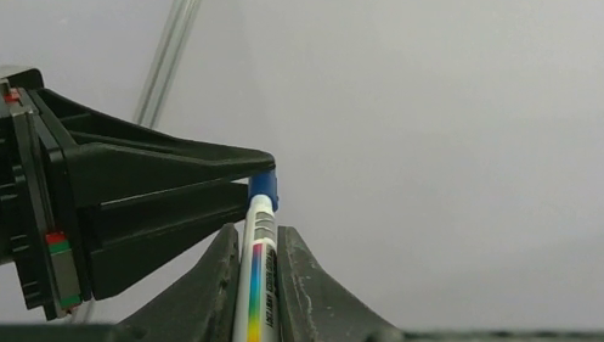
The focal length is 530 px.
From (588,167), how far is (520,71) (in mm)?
151

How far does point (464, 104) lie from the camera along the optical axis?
742 mm

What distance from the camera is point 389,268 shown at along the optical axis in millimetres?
736

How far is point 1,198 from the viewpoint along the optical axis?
0.17 metres

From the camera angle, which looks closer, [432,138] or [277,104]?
[432,138]

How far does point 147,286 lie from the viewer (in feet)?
2.79

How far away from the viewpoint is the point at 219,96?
2.846 feet

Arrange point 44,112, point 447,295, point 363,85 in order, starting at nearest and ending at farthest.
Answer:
point 44,112, point 447,295, point 363,85

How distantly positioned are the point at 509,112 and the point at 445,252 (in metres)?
0.20

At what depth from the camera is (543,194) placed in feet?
2.27

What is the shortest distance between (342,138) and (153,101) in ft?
1.11

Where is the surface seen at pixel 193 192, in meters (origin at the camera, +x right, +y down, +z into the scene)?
(-0.043, 0.009, 0.205)

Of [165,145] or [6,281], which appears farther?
[6,281]

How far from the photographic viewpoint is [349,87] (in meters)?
0.80

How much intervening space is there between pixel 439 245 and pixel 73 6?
598 millimetres

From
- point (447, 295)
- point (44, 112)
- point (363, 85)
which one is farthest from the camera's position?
point (363, 85)

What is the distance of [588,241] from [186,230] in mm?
611

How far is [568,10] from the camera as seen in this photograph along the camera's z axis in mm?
718

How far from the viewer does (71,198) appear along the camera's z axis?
17.2 centimetres

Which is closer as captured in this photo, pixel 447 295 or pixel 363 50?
pixel 447 295

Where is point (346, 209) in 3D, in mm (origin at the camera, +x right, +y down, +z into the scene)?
(63, 56, 768)

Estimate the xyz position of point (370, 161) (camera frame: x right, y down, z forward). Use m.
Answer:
(0.096, -0.014, 0.770)

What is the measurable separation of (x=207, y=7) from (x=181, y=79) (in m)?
0.13
